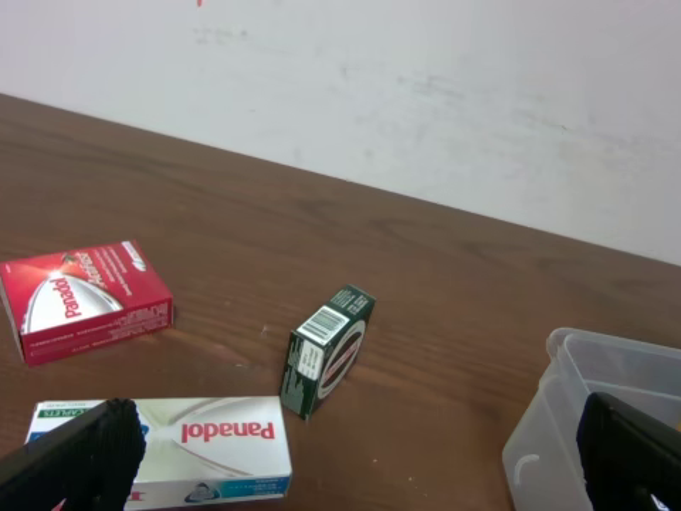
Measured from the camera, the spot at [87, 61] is 56 cm away.
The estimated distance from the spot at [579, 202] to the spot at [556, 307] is 20 cm.
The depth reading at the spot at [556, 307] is 47 cm.
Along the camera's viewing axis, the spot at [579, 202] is 60 cm out.
